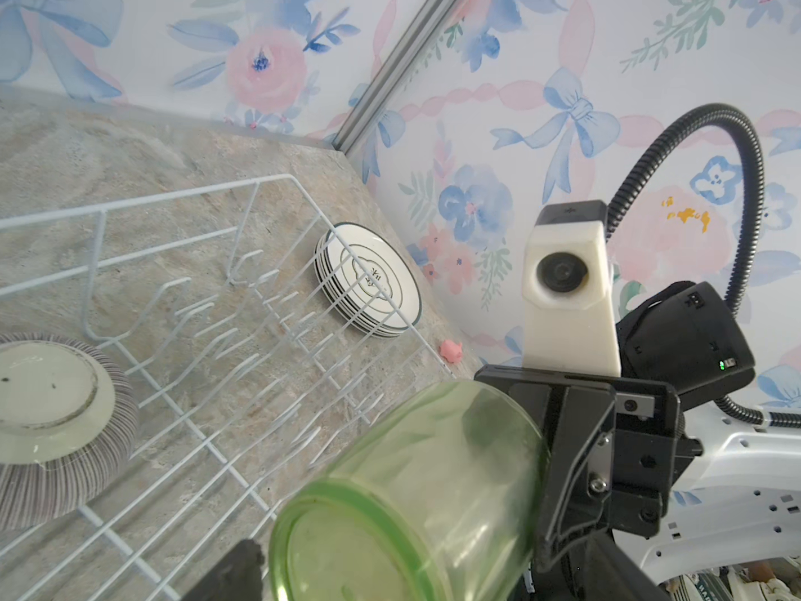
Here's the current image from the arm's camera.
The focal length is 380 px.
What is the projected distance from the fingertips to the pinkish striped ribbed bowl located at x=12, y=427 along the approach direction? About 9.2 centimetres.
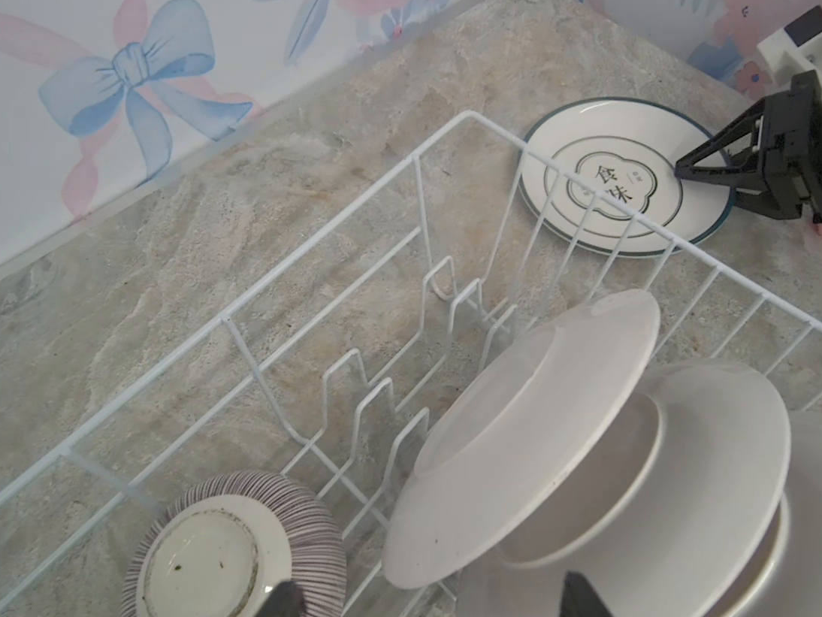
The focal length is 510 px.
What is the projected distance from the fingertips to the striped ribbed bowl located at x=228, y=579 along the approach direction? About 8.9 centimetres.
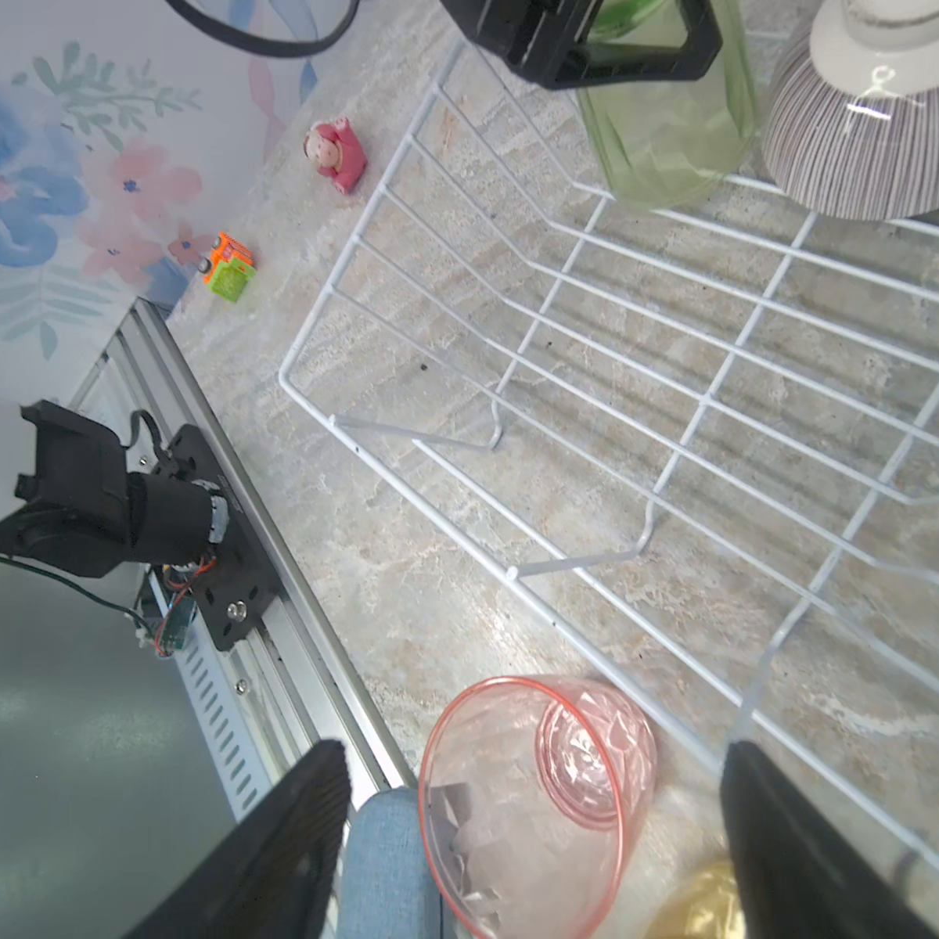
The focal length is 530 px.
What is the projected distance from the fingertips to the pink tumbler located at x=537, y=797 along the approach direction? About 11.1 centimetres.
